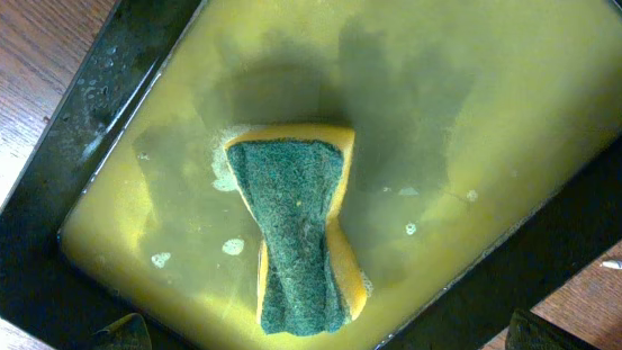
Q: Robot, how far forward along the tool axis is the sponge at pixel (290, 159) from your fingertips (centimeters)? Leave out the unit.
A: 6.0
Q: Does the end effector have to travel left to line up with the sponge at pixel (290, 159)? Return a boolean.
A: True
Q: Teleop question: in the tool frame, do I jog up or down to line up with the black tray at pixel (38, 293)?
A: down
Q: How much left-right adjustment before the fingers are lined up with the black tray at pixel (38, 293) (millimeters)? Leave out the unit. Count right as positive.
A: -138
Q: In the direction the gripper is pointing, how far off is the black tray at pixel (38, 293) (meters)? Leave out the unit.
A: 0.064
